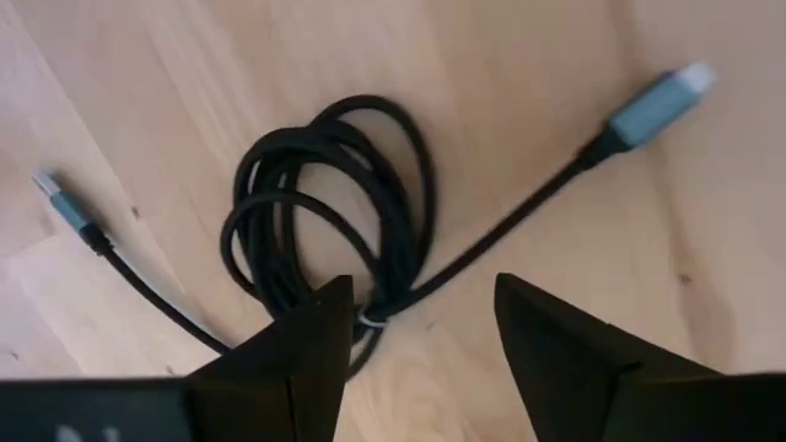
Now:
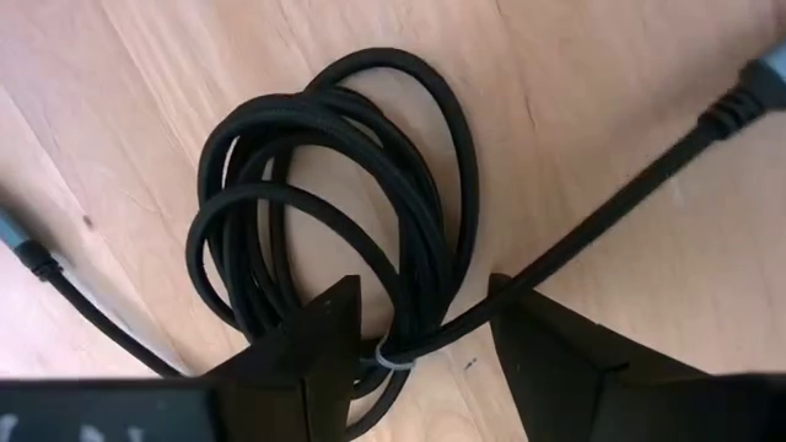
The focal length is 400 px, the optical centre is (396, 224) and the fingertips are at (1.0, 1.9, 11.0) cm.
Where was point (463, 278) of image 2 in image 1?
[424, 258]
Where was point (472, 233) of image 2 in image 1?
[429, 225]
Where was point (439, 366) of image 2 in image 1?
[406, 325]
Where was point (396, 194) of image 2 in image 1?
[380, 204]
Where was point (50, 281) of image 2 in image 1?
[105, 256]
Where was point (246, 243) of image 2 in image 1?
[263, 231]
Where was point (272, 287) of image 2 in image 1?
[284, 269]
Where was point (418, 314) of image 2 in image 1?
[390, 284]
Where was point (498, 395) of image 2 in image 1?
[452, 352]
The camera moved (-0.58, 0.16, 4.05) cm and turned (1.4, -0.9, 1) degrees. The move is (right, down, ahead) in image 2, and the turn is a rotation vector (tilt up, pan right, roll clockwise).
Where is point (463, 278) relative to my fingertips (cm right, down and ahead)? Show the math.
In image 1: (424, 258)
Lens distortion: small
Corrected for the turn = (424, 258) rotated by (-1.4, 0.9, -1) degrees = (431, 267)
Shift in x = 431 - 463 = -32 px
Pixels from centre = 431 - 396 = 35 px
Depth = (focal length * move right - pixels from centre * move ahead) / shift = (400 * (-0.58) - 35 * 4.05) / (-32) = (-232 - 141.75) / (-32) = -373.75 / (-32) = 11.7 cm
Right of the camera = (x - centre x) * depth / focal length = (463 - 396) * 11.7 / 400 = 2.0 cm
Down from the camera = (y - centre y) * depth / focal length = (278 - 224) * 11.7 / 400 = 1.6 cm
Offset = (right, down, depth) - fingertips = (2.0, 1.6, 11.7) - (1.0, 1.9, 11.0) = (1.0, -0.3, 0.7) cm
Between the fingers? maybe
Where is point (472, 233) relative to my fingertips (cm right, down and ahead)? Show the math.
In image 1: (429, 225)
Lens distortion: small
Corrected for the turn = (429, 225) rotated by (-1.4, 0.9, -1) degrees = (435, 234)
Shift in x = 435 - 472 = -37 px
Pixels from centre = 435 - 396 = 39 px
Depth = (focal length * move right - pixels from centre * move ahead) / shift = (400 * (-0.58) - 39 * 4.05) / (-37) = (-232 - 157.95) / (-37) = -389.95 / (-37) = 10.5 cm
Right of the camera = (x - centre x) * depth / focal length = (472 - 396) * 10.5 / 400 = 2.0 cm
Down from the camera = (y - centre y) * depth / focal length = (233 - 224) * 10.5 / 400 = 0.2 cm
Offset = (right, down, depth) - fingertips = (2.0, 0.2, 10.5) - (1.0, 1.9, 11.0) = (1.0, -1.7, -0.5) cm
Between the fingers? maybe
